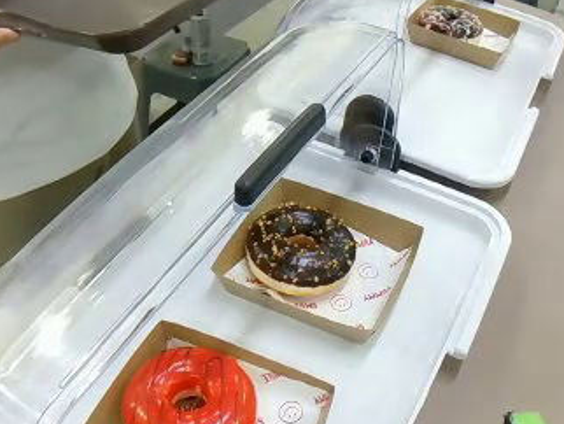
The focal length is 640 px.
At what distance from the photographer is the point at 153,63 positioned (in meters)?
1.712

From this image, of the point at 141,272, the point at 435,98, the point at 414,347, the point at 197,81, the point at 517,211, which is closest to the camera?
the point at 141,272

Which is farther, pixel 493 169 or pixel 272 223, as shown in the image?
pixel 493 169

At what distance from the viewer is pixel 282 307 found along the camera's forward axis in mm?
486

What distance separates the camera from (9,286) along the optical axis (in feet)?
1.010

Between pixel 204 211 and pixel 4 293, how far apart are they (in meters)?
0.113

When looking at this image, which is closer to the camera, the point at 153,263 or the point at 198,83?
the point at 153,263

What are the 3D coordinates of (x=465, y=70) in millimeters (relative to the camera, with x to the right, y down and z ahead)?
(238, -186, 797)

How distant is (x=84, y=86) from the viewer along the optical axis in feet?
2.428

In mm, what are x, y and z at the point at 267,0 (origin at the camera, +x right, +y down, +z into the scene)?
(-61, -899, 2610)

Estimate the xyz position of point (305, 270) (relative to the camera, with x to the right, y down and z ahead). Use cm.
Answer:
(1.9, 4.7, 50.6)

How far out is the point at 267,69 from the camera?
43.1cm

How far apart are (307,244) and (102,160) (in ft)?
1.505

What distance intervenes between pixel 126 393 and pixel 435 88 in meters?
0.529

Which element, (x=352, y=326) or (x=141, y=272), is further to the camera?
(x=352, y=326)

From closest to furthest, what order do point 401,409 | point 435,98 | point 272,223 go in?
point 401,409, point 272,223, point 435,98

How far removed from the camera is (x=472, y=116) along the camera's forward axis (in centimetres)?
72.1

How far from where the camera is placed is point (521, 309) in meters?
0.527

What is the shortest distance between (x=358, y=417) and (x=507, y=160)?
33.5 centimetres

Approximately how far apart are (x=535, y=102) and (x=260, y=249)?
0.459 metres

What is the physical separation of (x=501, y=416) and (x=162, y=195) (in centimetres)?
30.8

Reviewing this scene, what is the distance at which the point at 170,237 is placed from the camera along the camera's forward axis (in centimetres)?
31.3

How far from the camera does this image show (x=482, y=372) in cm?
48.0
